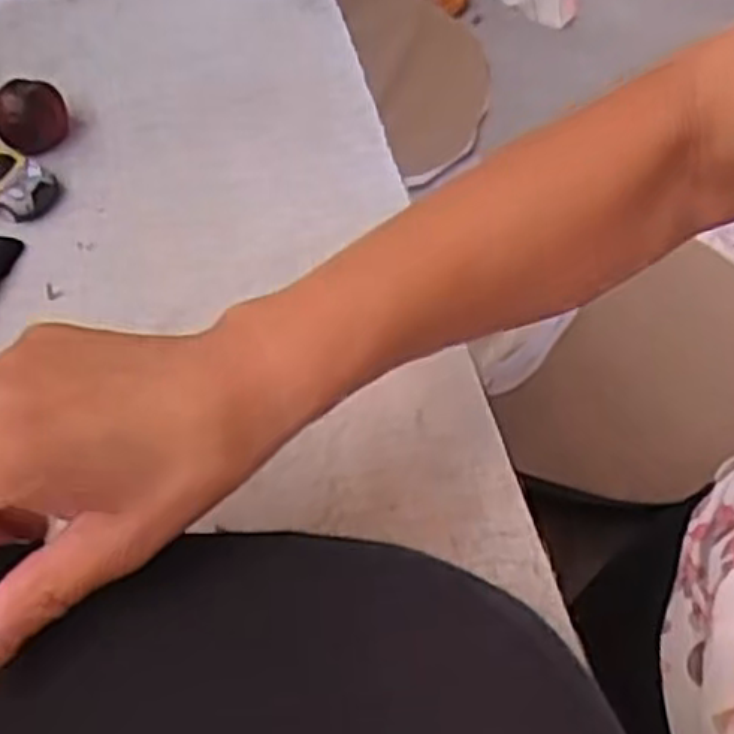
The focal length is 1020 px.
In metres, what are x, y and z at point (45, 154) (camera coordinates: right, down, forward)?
(-0.161, -0.106, 0.516)

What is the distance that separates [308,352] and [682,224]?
0.538 ft

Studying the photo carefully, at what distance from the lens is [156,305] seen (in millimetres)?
473

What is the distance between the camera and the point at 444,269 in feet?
1.10

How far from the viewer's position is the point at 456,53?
1.14 m

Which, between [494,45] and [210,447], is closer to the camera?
[210,447]

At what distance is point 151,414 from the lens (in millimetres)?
305

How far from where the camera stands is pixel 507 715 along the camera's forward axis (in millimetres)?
302

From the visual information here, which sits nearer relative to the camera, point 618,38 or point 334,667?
point 334,667

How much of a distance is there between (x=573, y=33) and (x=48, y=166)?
0.81 meters

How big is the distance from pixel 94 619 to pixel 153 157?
0.885 ft

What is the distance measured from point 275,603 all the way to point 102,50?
1.198ft

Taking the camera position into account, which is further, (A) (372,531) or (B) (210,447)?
(A) (372,531)

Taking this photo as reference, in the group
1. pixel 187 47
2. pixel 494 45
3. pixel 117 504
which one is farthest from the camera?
pixel 494 45

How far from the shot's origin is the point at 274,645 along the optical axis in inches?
12.20

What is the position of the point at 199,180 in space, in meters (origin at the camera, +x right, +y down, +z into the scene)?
(-0.082, -0.092, 0.504)

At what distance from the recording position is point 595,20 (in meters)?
1.16

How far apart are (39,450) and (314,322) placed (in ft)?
0.29

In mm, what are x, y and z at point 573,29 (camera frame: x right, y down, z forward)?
(236, -386, 1150)

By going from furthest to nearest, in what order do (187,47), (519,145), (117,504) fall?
1. (187,47)
2. (519,145)
3. (117,504)

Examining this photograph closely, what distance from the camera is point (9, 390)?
0.981ft

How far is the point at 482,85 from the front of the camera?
46.28 inches
